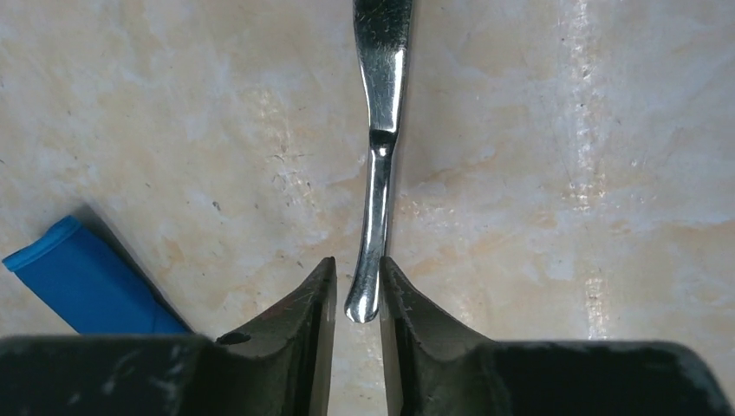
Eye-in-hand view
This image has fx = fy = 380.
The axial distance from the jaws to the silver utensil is 0.060 m.
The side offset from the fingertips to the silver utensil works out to 0.009 m right.
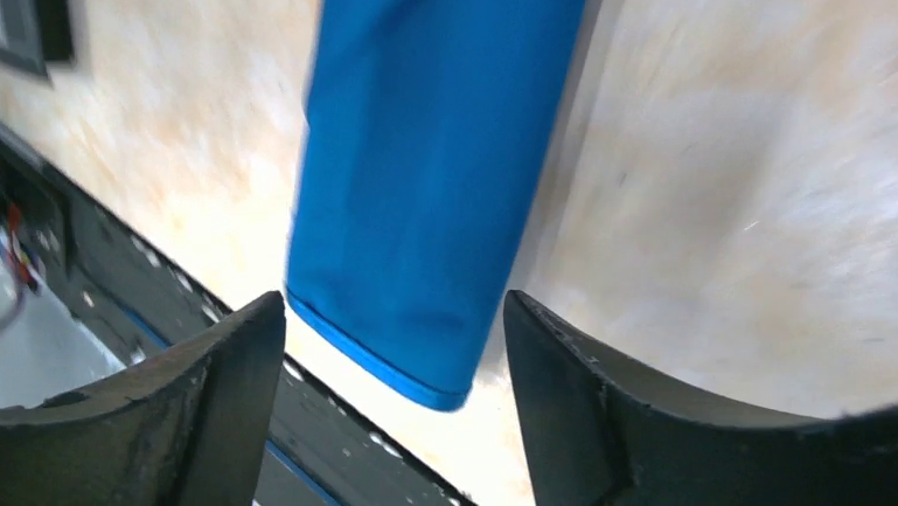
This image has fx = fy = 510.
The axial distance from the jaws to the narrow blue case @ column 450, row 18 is 0.058 m.
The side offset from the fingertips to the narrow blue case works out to 0.016 m right.
